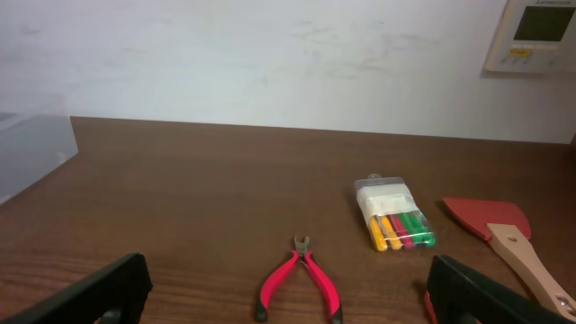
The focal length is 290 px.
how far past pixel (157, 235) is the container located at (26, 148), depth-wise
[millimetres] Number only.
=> 62
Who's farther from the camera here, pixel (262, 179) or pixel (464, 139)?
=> pixel (464, 139)
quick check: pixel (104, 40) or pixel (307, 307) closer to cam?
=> pixel (307, 307)
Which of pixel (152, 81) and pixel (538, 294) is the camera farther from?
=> pixel (152, 81)
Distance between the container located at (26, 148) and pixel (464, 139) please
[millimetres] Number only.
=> 771
